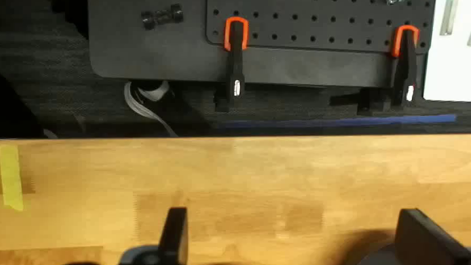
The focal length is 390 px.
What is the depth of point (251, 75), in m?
0.542
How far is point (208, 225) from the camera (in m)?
0.552
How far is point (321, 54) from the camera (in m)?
0.544
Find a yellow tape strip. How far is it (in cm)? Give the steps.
Pixel: (9, 156)
Opposite edges: (7, 144), (13, 208)
Size in the image = sqrt((13 - 7)^2 + (208 - 144)^2) = 64 px
Actual size: about 8.6 cm
Distance = focal length * actual size / size in the image = 390 * 8.6 / 64 = 52.4 cm
